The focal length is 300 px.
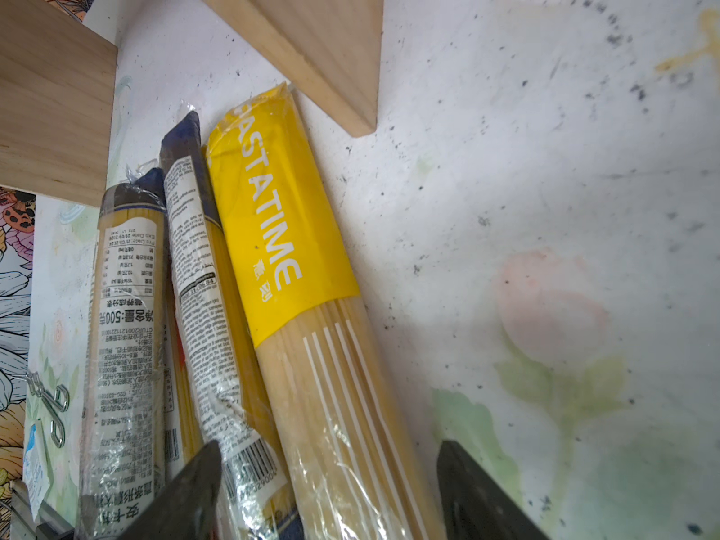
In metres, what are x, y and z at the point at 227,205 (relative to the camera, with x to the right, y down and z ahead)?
(-0.084, -0.037, 0.184)

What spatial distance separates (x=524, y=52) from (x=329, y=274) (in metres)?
0.121

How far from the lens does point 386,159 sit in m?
0.166

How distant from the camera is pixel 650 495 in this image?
10.5cm

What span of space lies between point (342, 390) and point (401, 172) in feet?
0.343

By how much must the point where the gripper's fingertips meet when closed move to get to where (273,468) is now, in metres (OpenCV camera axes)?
(-0.035, 0.042, 0.059)

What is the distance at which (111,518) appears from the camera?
134 mm

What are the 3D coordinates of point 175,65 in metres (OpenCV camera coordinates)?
(-0.184, -0.190, 0.294)

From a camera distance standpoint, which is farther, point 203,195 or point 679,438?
point 203,195

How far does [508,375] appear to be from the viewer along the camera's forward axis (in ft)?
0.420

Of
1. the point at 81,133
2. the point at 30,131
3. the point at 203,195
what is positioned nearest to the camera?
the point at 203,195

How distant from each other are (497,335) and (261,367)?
117mm

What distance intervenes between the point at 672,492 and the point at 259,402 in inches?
6.45

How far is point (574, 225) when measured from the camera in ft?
0.406

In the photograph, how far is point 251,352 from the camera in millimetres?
168

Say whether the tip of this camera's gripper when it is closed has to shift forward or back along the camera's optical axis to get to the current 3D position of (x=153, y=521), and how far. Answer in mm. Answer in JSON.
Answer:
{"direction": "back", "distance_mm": 34}

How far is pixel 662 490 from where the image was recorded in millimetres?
104

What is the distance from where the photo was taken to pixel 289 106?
188mm

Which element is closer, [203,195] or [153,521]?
[153,521]

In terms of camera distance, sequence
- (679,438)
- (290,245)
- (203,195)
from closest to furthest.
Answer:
(679,438), (290,245), (203,195)

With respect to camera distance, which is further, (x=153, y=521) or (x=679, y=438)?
(x=679, y=438)

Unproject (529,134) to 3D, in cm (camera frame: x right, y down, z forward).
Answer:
(6.8, -5.1, 13.4)

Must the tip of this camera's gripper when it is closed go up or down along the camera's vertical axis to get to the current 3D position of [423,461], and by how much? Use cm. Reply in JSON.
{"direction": "down", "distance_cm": 2.8}

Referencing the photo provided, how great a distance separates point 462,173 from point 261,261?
0.107m

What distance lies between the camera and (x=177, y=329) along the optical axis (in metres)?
0.181

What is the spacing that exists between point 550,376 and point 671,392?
0.104 ft

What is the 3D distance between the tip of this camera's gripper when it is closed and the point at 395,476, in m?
0.041
